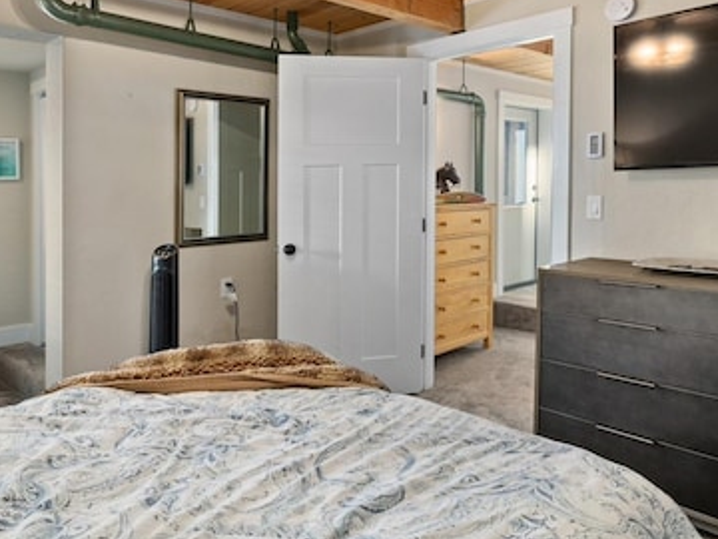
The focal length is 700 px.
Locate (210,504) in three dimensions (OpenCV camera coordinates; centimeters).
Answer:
(-28, 44, 130)

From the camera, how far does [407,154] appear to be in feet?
14.1

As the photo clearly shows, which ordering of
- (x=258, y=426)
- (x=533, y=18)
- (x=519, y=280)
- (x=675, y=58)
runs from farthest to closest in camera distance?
1. (x=519, y=280)
2. (x=533, y=18)
3. (x=675, y=58)
4. (x=258, y=426)

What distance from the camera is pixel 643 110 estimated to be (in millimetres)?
3175

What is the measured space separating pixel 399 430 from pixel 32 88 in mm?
4794

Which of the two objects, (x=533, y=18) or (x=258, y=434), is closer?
(x=258, y=434)

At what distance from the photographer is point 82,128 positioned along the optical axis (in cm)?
384

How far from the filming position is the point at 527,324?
639 centimetres

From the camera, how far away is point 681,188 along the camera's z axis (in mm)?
3144

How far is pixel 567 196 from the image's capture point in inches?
140

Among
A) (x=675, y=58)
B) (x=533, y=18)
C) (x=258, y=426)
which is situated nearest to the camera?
(x=258, y=426)

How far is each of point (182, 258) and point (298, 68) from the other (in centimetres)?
132

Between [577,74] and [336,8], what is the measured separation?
157 cm

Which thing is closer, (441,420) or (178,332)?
(441,420)

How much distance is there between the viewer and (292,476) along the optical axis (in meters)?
1.41

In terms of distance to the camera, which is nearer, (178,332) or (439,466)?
(439,466)

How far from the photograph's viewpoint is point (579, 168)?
3.53 meters

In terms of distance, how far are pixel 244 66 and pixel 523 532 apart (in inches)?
156

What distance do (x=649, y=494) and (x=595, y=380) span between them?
1.57 m

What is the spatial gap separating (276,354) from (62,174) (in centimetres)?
215

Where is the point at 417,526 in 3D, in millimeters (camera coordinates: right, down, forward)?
(101, 438, 1180)

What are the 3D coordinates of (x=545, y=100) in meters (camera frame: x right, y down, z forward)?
(2.01, -1.80, 7.60)

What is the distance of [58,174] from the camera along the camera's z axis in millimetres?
3779
